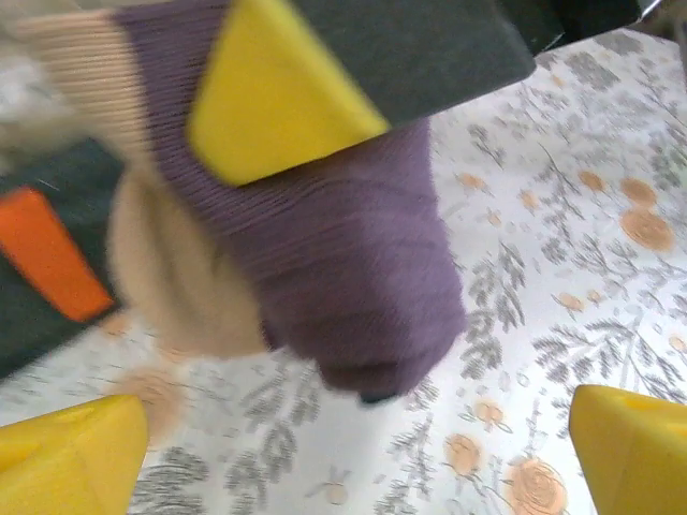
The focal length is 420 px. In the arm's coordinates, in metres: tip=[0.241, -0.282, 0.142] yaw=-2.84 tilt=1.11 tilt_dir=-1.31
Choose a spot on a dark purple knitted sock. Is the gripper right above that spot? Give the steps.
Dark purple knitted sock: pixel (337, 238)
Going straight down, the gripper lands at: (333, 495)
Offset right in the image ≈ -0.005 m
Offset up in the image ≈ 0.027 m
Image right, in the arm's axes = (cos(yaw), sin(yaw)) = (cos(-2.84), sin(-2.84)) = (-0.955, -0.297)
Image up, in the arm's axes = (-sin(yaw), cos(yaw)) = (0.297, -0.955)
Move = offset right · image right + offset up · image up = -0.005 · (-0.955, -0.297) + 0.027 · (0.297, -0.955) = (0.013, -0.024) m
Goal = tip + move = (0.241, -0.282) + (0.013, -0.024) = (0.254, -0.306) m
Length of the move = √(0.013² + (-0.024)²) = 0.027 m
Lined up (within 0.02 m)? 0.027 ≥ 0.02, so no
